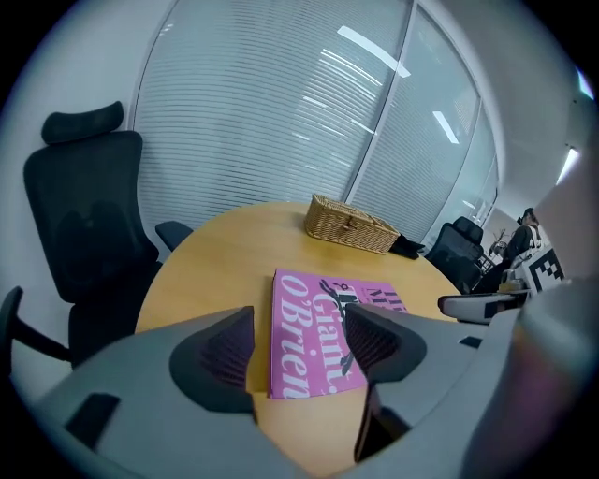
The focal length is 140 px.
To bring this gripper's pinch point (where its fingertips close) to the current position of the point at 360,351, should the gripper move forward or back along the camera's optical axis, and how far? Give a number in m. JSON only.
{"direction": "back", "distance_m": 0.044}

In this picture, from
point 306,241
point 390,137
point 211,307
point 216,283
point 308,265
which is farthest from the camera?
point 390,137

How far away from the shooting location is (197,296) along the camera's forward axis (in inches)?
5.92

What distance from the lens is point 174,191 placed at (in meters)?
0.468

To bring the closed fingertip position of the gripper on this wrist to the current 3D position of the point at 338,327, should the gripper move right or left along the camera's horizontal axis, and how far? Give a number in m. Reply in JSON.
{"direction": "right", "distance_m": 0.038}

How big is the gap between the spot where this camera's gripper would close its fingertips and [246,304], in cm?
10.2

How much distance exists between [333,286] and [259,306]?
0.367ft

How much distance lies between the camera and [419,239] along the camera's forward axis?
1132 millimetres

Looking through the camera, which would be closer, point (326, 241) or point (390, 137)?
point (326, 241)

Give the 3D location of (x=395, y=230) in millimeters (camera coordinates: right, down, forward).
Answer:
(326, -27, 431)

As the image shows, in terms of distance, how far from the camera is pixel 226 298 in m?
0.163

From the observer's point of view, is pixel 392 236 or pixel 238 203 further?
pixel 238 203

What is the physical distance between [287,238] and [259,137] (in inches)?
16.69

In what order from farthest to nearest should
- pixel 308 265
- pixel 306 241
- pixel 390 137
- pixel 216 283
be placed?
pixel 390 137, pixel 306 241, pixel 308 265, pixel 216 283

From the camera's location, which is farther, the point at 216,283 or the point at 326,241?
the point at 326,241

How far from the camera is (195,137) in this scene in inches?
15.22

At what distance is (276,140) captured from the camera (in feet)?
1.590

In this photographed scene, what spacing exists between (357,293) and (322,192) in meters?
0.553

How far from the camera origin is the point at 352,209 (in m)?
0.417

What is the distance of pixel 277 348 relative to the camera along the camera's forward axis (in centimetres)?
11.3

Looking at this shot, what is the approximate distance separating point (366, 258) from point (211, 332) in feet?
1.304

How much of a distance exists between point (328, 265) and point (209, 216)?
57.4 cm

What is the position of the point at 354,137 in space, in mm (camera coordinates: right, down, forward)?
(245, -462, 538)

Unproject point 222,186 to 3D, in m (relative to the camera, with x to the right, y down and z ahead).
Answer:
(-0.325, -0.217, 0.527)

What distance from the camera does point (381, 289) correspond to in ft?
0.768

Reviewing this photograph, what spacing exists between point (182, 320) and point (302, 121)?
2.189 ft

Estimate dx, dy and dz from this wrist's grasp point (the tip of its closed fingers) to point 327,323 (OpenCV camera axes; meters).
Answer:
(0.024, 0.047, 0.042)
